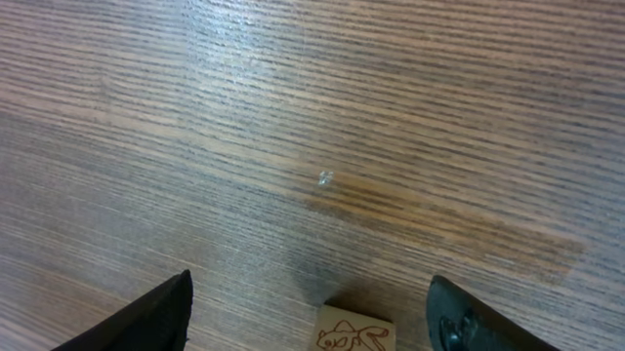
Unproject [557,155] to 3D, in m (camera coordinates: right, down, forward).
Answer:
(0.078, -0.006, 0.099)

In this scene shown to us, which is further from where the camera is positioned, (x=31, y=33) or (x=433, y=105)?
(x=31, y=33)

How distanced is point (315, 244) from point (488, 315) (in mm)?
70

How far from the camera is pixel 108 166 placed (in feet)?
0.480

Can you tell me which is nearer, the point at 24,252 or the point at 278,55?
the point at 278,55

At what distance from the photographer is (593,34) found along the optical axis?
0.090 metres

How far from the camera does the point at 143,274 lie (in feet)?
0.513

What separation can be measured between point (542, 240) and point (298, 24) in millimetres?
111

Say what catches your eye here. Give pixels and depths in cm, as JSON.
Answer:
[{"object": "brown fish drawing", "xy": [356, 334], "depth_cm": 11.8}]

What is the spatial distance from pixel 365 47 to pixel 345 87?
0.57 inches

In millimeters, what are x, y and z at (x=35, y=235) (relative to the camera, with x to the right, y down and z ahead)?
(-149, 33, 171)

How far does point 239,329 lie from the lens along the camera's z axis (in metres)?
0.149

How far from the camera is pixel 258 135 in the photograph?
0.405ft

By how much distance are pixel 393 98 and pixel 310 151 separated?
3.5 centimetres

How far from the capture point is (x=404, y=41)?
10.3cm

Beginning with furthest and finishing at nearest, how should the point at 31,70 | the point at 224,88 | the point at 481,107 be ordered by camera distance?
1. the point at 31,70
2. the point at 224,88
3. the point at 481,107

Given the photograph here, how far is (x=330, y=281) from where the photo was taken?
0.130m

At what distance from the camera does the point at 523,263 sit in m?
0.109
